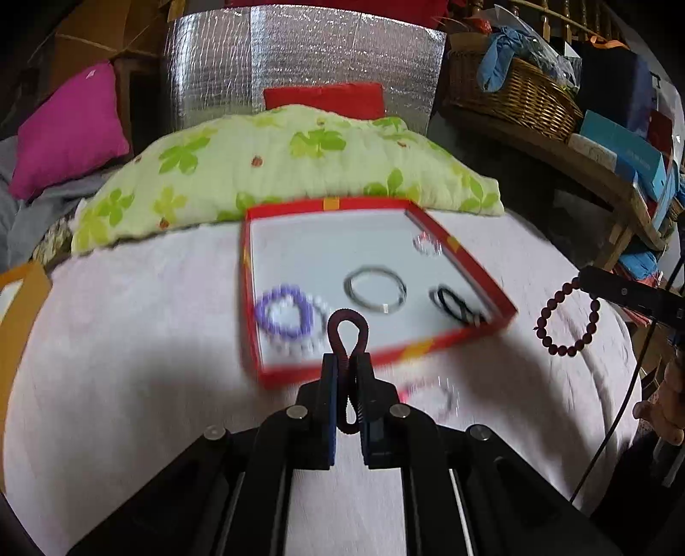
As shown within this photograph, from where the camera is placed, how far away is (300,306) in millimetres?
244

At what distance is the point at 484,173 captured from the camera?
3.280 ft

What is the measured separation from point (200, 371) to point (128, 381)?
76 millimetres

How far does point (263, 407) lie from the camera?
0.589ft

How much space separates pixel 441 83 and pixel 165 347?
1.117 m

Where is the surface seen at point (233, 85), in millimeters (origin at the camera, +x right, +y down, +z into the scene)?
(-377, -724, 639)

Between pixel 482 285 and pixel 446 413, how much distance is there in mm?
176

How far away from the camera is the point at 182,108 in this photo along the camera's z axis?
0.636 m

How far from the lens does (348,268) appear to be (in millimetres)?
301

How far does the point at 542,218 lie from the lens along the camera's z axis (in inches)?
29.09

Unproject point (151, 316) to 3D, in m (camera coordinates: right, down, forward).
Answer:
(-0.201, 0.024, 0.223)

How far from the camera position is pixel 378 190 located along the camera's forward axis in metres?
0.406

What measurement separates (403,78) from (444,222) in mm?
715

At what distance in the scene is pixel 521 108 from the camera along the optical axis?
46.9cm

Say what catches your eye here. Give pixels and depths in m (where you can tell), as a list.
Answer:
- dark red bead bracelet (567, 319)
- dark maroon hair tie (348, 338)
- purple bead bracelet (283, 314)
- red tray (463, 257): 0.321 m
- metal bangle (375, 288)
- small clear-and-pink bead bracelet (426, 244)

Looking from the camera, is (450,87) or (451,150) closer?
(450,87)

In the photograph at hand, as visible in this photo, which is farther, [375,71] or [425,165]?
[375,71]

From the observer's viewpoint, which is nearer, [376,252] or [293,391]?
[293,391]
